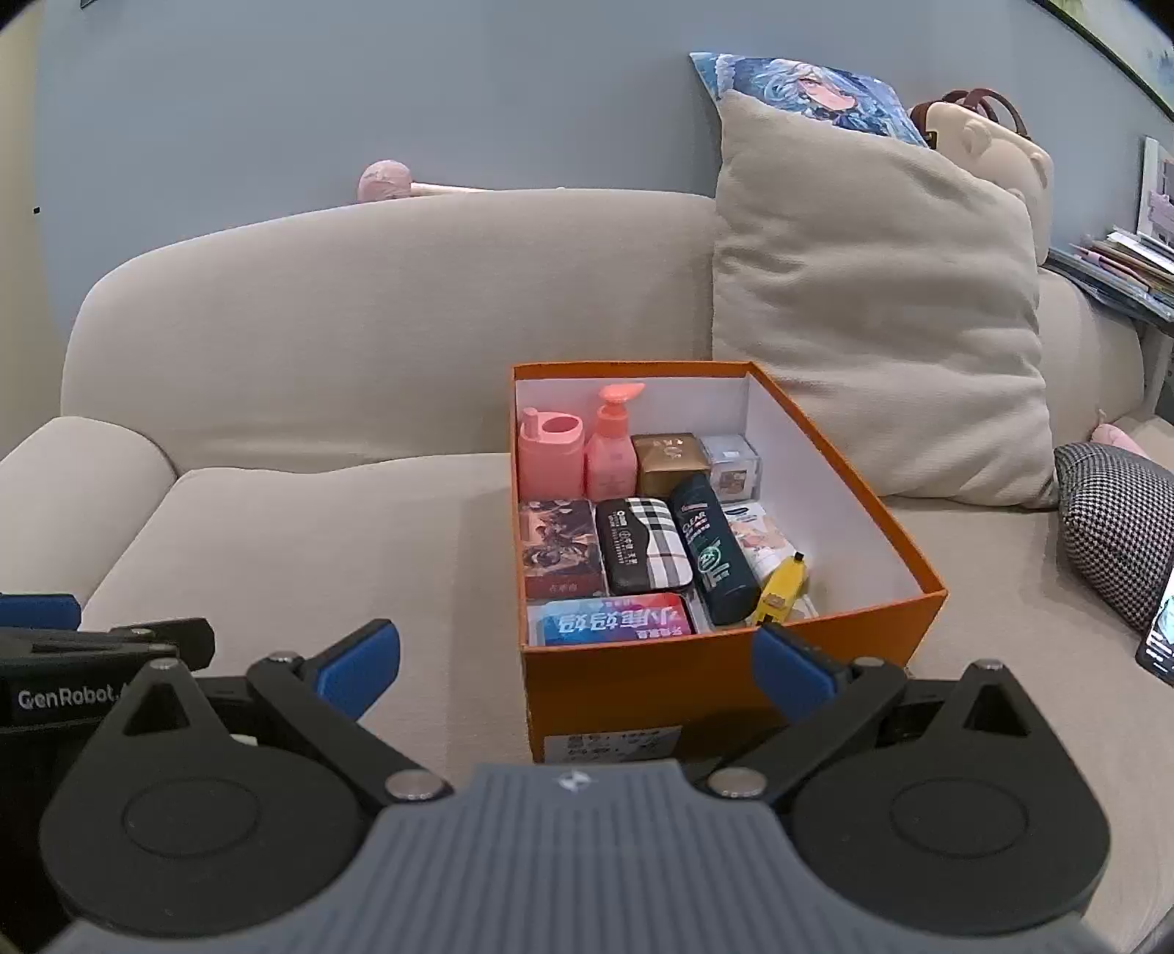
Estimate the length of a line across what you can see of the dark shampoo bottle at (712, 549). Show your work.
Physical span ≈ 3.9 cm
Edge pixels: (689, 559), (736, 540)
Span in pixels = sqrt((736 - 689)^2 + (559 - 540)^2) = 51 px
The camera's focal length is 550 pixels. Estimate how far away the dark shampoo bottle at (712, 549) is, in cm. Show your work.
Depth = focal length * physical span / span in pixels = 550 * 3.9 / 51 = 42.1 cm
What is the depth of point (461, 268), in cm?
55.9
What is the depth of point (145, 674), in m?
0.068
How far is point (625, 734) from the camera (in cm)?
25.9
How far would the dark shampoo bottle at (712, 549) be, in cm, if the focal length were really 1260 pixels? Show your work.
Depth = focal length * physical span / span in pixels = 1260 * 3.9 / 51 = 96.4 cm
